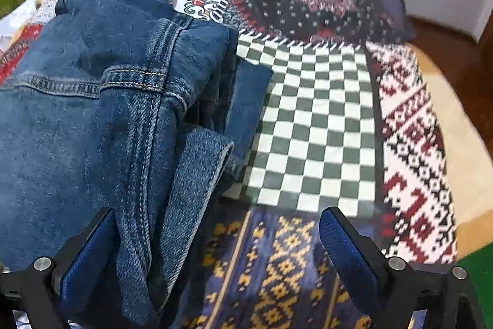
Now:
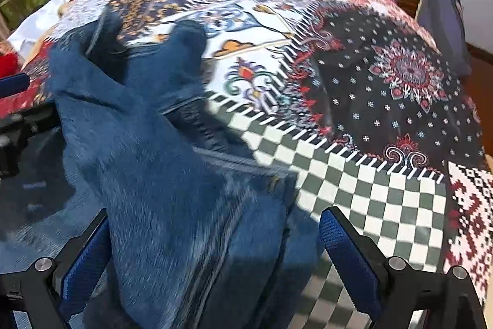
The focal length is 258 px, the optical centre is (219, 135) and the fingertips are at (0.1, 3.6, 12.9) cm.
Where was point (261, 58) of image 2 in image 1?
out of view
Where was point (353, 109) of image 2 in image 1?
[279, 18]
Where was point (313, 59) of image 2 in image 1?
out of view
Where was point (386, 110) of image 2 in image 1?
[306, 17]
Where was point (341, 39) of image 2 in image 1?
out of view
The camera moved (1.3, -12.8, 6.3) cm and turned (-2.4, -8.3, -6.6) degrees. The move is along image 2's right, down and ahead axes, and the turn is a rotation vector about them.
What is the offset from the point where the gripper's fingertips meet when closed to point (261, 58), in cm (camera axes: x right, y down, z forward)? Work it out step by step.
In image 1: out of view, so can't triangulate
Depth by eye ≈ 24.3 cm
Right of the camera ≈ 4.1 cm
Down from the camera ≈ -7.6 cm
Offset = (right, down, depth) − fingertips = (4.1, -7.6, 24.3) − (0.1, 3.6, 12.9) = (4.0, -11.2, 11.4) cm
If I closed now, would that point be between the fingertips? no
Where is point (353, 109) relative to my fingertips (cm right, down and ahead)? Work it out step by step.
In image 1: (279, 18)
Lens distortion: too large to triangulate
Depth by eye ≈ 21.7 cm
Right of the camera ≈ 12.5 cm
Down from the camera ≈ -2.5 cm
Offset = (right, down, depth) − fingertips = (12.5, -2.5, 21.7) − (0.1, 3.6, 12.9) = (12.4, -6.1, 8.8) cm
If I closed now, would that point be between the fingertips? no
